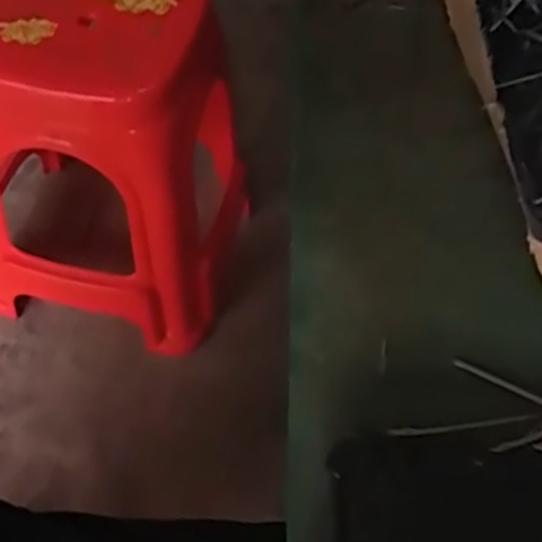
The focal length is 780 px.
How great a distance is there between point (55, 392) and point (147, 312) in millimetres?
203

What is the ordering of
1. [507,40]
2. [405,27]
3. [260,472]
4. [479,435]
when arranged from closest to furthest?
[479,435] → [507,40] → [405,27] → [260,472]

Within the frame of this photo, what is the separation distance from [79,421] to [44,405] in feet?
0.206

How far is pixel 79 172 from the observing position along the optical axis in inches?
50.02

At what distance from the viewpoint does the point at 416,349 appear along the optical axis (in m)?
0.560

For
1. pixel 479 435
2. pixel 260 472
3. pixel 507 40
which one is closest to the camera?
pixel 479 435

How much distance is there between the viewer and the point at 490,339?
1.845 feet

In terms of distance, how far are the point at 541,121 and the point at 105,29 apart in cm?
60.2

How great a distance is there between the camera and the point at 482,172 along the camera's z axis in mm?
670

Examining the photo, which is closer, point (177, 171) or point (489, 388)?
point (489, 388)

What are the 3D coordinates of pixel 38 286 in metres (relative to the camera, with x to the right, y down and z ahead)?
(-0.344, 0.023, 1.135)

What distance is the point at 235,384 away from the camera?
115.9cm

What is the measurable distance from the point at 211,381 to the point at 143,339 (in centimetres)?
12.4

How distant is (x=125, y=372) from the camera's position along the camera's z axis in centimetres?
119.2

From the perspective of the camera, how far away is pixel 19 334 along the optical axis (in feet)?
4.033

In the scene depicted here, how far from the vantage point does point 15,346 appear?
3.994 ft

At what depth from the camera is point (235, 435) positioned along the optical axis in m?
1.139

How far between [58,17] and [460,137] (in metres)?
0.576

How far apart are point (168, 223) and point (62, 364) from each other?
298 millimetres

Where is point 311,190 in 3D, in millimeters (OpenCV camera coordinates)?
(33, -67, 644)

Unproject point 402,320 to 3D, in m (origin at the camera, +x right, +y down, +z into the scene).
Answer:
(0.096, 0.036, 0.576)

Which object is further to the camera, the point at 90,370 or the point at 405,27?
the point at 90,370

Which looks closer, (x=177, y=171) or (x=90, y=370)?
(x=177, y=171)
